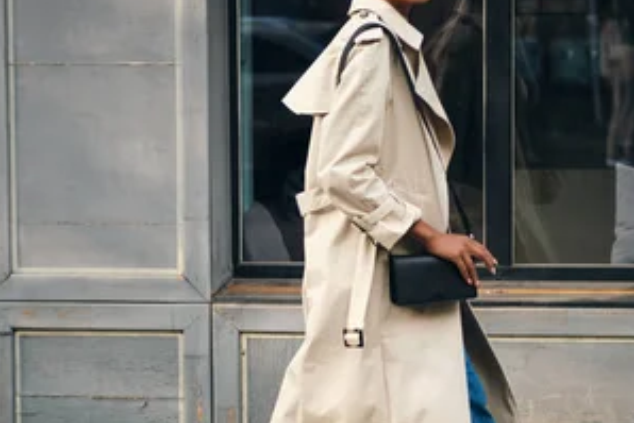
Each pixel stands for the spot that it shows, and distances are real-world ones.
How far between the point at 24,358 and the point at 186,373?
64 cm

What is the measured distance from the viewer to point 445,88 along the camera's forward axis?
10872 millimetres

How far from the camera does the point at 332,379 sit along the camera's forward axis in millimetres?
8130

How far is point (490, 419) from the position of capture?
27.1 ft

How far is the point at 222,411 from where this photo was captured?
418 inches

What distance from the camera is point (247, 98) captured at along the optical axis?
1103 centimetres

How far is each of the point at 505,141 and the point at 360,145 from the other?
2889mm

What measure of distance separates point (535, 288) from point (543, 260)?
191 millimetres

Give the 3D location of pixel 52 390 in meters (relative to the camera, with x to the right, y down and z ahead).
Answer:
(-1.00, 0.67, 10.77)

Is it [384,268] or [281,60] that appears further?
[281,60]

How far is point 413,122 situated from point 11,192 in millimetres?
2961

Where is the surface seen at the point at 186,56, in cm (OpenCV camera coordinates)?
(-48, -57, 1056)

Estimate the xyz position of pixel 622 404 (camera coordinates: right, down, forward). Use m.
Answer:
(1.10, 0.70, 10.30)

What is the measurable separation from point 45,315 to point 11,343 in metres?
0.17

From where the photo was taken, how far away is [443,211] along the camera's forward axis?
325 inches

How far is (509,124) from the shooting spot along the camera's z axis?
10.8 metres

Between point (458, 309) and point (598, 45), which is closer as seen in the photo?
point (458, 309)

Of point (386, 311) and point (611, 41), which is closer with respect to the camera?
point (386, 311)

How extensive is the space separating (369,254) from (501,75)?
9.08 ft

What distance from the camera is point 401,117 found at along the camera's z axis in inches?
321

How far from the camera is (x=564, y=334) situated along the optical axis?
1034cm
